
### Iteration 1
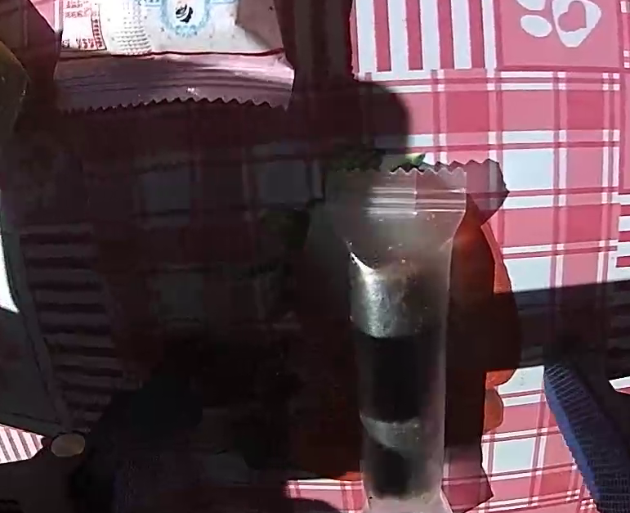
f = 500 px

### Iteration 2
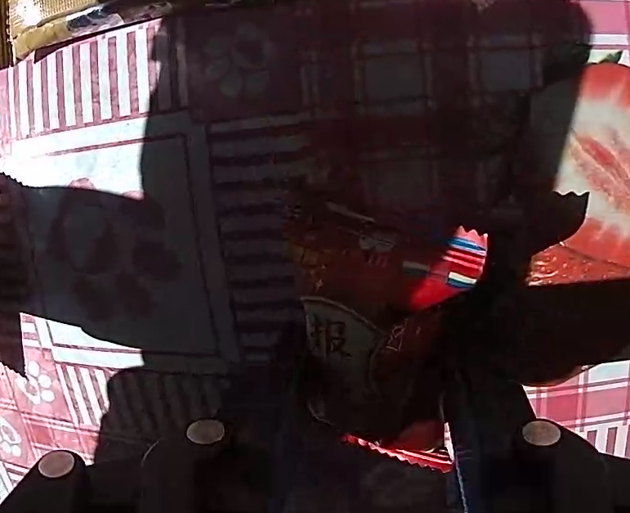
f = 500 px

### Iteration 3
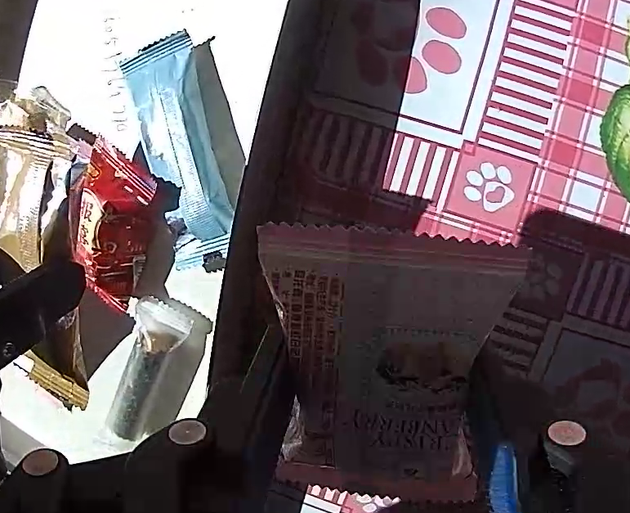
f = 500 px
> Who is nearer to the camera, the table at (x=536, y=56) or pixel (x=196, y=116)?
The table at (x=536, y=56)
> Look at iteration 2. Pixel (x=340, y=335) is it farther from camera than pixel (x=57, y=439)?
Nope
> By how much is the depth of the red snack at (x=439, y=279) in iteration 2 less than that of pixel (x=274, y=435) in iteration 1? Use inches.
1.5 inches
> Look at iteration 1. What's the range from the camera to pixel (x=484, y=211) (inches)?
5.2 inches
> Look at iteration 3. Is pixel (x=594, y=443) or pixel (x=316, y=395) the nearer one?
Pixel (x=594, y=443)
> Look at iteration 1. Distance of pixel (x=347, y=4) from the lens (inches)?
4.7 inches
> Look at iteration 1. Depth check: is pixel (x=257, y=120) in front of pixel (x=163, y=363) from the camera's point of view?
Yep
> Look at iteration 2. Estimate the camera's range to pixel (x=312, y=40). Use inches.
5.2 inches
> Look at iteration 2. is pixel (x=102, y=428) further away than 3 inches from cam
Yep
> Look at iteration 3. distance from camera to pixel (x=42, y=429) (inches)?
10.7 inches
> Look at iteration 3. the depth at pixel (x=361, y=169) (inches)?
7.8 inches
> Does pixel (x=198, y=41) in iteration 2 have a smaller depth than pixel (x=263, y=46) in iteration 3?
Yep
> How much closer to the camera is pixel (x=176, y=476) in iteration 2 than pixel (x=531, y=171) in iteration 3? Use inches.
4.2 inches
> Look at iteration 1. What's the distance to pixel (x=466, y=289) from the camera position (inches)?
5.5 inches
